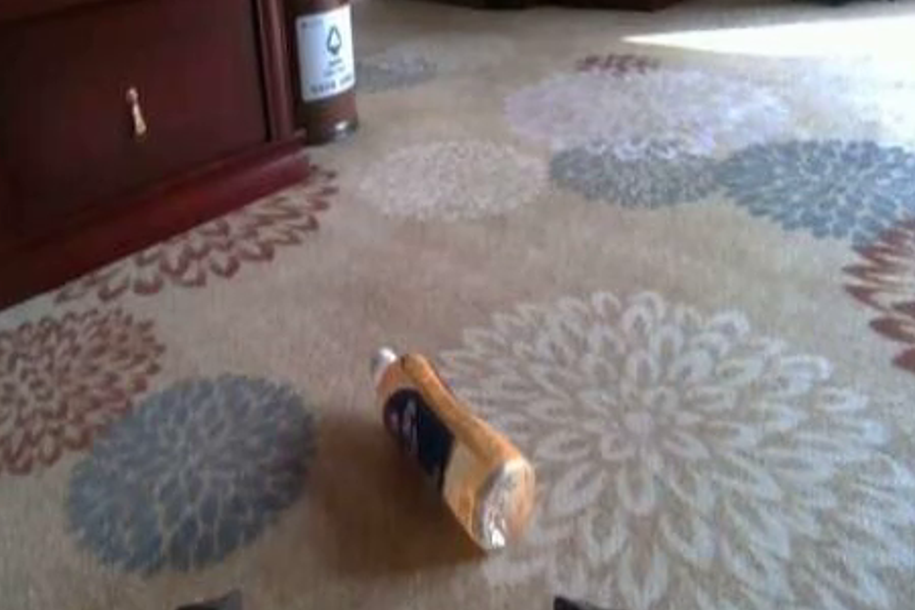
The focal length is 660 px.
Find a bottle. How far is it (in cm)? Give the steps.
Location: (450, 448)
Opposite edges: (384, 348), (523, 531)
Span in pixels = √((523 − 384)² + (531 − 348)²) = 230 px
Physical span ≈ 20.4 cm
Depth = focal length × physical span ÷ span in pixels = 660 × 20.4 ÷ 230 = 58.5 cm
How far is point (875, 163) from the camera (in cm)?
102.5
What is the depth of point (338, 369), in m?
0.742
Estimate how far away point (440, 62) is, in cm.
176.7
